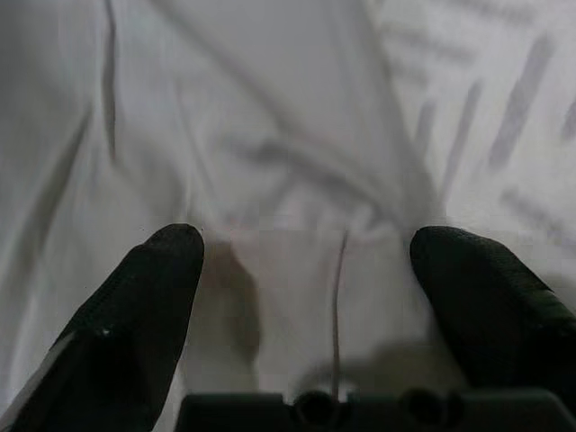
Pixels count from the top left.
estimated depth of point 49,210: 5 inches
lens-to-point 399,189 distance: 4 inches
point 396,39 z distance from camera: 4 inches
